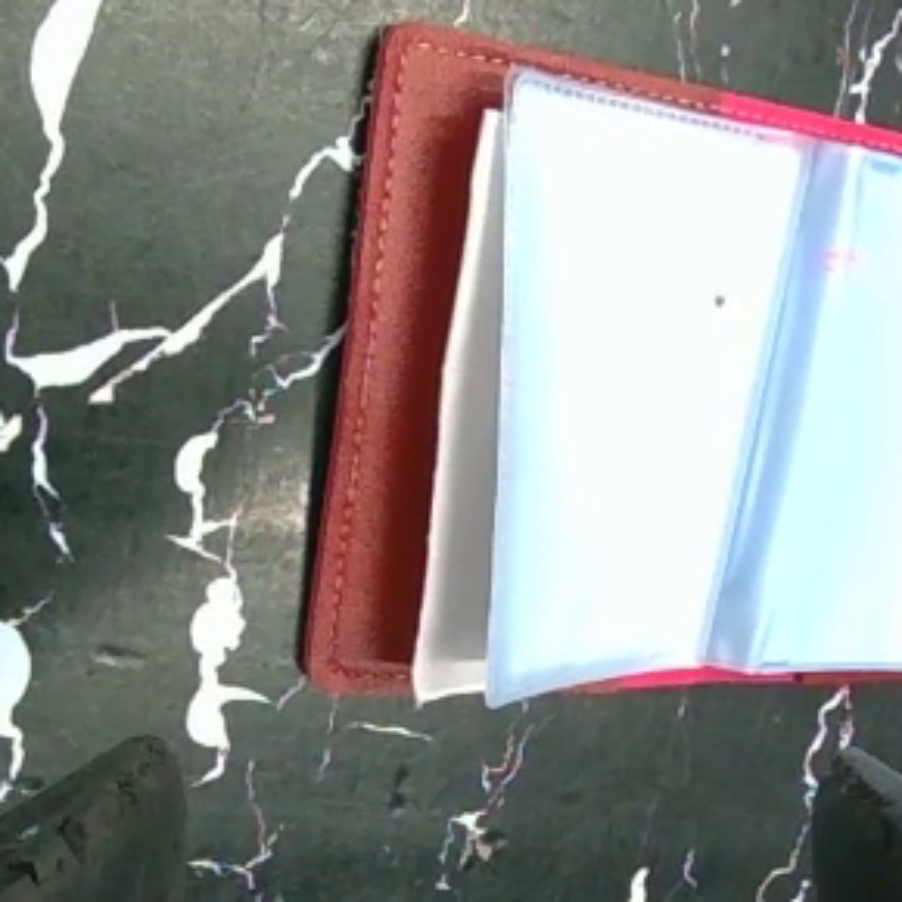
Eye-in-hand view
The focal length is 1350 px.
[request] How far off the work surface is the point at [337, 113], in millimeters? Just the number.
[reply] 0
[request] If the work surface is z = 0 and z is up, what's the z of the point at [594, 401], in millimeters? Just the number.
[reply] 18
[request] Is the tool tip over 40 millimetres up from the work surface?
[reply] yes
